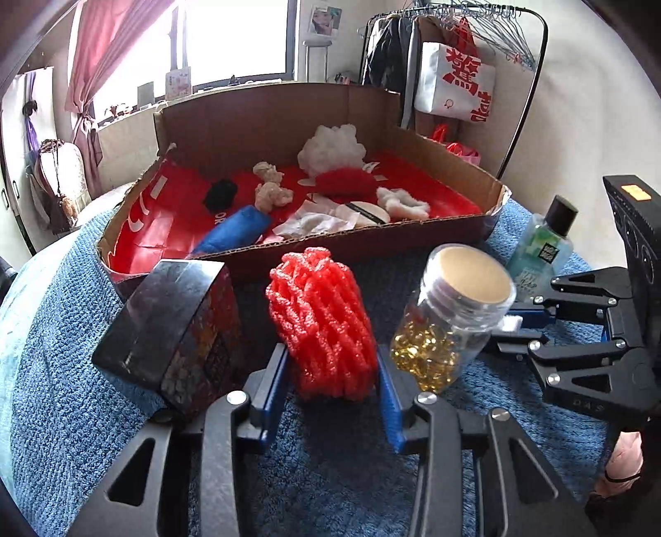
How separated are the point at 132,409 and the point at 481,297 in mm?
190

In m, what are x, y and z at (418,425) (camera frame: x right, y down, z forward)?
(0.028, 0.045, 0.070)

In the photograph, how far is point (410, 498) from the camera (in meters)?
0.087

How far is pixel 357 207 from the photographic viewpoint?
248 millimetres

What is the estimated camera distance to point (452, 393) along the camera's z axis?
0.130 m

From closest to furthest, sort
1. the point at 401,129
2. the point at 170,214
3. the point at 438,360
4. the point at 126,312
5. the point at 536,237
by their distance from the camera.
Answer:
the point at 126,312
the point at 438,360
the point at 536,237
the point at 170,214
the point at 401,129

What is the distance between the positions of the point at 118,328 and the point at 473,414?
0.138 meters

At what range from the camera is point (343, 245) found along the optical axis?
173 mm

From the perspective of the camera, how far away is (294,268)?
0.119 meters

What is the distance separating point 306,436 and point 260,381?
4.8 centimetres

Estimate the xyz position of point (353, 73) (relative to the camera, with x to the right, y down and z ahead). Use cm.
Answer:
(14.9, -144.6, 126.3)

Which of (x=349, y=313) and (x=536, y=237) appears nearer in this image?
(x=349, y=313)

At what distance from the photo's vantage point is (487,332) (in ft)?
0.284

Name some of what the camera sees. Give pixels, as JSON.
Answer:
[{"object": "white bag", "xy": [454, 80]}]

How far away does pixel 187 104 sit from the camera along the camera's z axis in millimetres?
242

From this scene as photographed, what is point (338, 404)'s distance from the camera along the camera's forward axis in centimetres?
12.6

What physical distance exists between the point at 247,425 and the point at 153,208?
10.04 inches

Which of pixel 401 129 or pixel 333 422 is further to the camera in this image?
pixel 401 129
